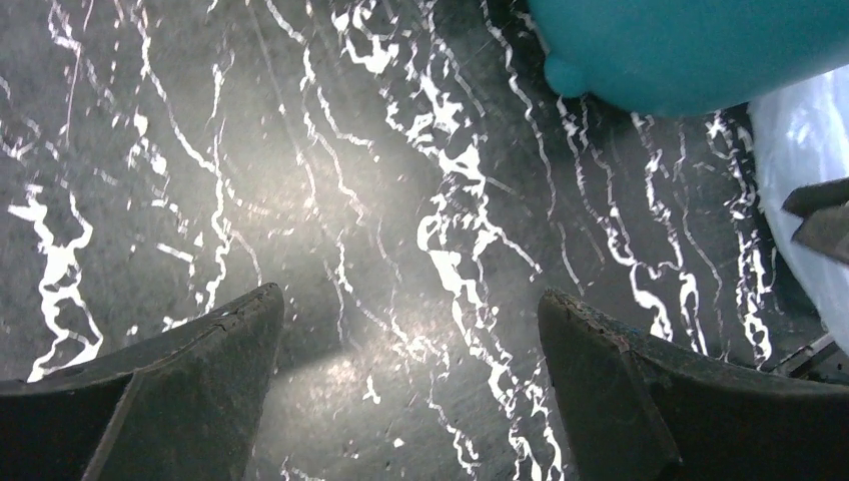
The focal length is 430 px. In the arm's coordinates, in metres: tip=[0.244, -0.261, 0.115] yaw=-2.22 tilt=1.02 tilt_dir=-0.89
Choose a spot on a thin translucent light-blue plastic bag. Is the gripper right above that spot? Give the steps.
Thin translucent light-blue plastic bag: pixel (800, 115)
Spot straight below the gripper: (346, 293)
Error right in the image ≈ 0.341 m
Error up in the image ≈ 0.135 m
Image right, in the arm's axes = (cos(yaw), sin(yaw)) = (cos(-2.22), sin(-2.22)) = (-0.605, -0.797)
Image up, in the arm's axes = (-sin(yaw), cos(yaw)) = (0.797, -0.605)
Move = error right · image right + error up · image up = 0.341 · (-0.605, -0.797) + 0.135 · (0.797, -0.605) = (-0.099, -0.353) m
New position = tip + move = (0.244, -0.261) + (-0.099, -0.353) = (0.145, -0.614) m
Distance to move = √((-0.099)² + (-0.353)²) = 0.367 m
Lined up (within 0.02 m)? 0.367 ≥ 0.02, so no
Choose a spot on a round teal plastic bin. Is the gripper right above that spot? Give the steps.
Round teal plastic bin: pixel (673, 57)
Spot straight below the gripper: (346, 293)
Error right in the image ≈ 0.152 m
Error up in the image ≈ 0.123 m
Image right, in the arm's axes = (cos(yaw), sin(yaw)) = (cos(-2.22), sin(-2.22)) = (-0.605, -0.797)
Image up, in the arm's axes = (-sin(yaw), cos(yaw)) = (0.797, -0.605)
Move = error right · image right + error up · image up = 0.152 · (-0.605, -0.797) + 0.123 · (0.797, -0.605) = (0.006, -0.196) m
New position = tip + move = (0.244, -0.261) + (0.006, -0.196) = (0.250, -0.457) m
Distance to move = √(0.006² + (-0.196)²) = 0.196 m
Lined up (within 0.02 m)? 0.196 ≥ 0.02, so no
